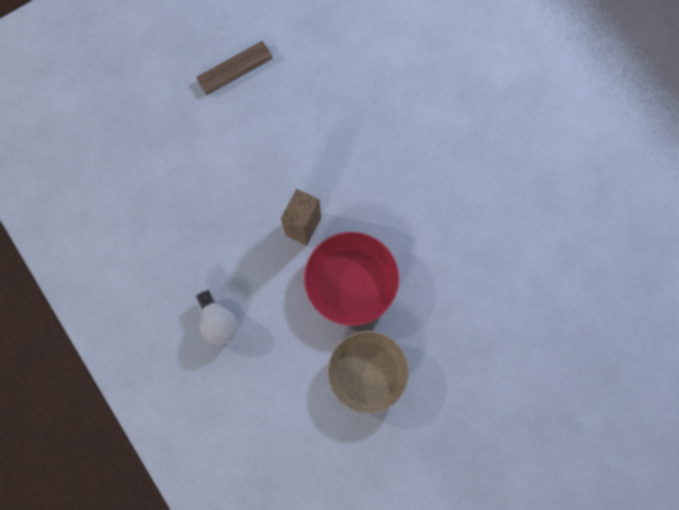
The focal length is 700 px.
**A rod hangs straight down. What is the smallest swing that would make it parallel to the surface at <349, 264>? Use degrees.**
90

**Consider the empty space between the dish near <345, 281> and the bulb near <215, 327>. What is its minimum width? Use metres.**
0.078

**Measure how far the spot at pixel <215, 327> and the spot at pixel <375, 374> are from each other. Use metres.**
0.172

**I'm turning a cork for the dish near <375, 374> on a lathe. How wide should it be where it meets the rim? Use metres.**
0.080

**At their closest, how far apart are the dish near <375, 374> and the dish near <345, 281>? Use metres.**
0.007

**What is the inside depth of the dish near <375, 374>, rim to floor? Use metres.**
0.025

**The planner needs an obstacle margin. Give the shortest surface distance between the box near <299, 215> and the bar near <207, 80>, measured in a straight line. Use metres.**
0.173

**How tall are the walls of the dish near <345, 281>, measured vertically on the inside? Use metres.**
0.025

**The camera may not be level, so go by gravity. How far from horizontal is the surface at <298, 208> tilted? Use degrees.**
0

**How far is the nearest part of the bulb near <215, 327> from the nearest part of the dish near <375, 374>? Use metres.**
0.102

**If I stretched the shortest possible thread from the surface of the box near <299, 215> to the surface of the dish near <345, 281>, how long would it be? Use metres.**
0.013

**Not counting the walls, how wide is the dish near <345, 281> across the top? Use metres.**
0.096

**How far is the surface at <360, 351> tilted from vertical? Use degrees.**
89

